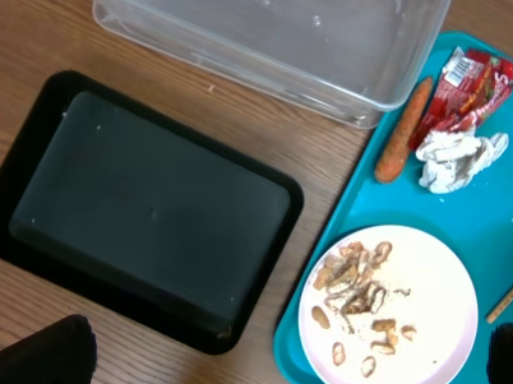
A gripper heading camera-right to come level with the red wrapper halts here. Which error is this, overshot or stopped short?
Stopped short.
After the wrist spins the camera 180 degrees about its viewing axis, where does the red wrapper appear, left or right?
Left.
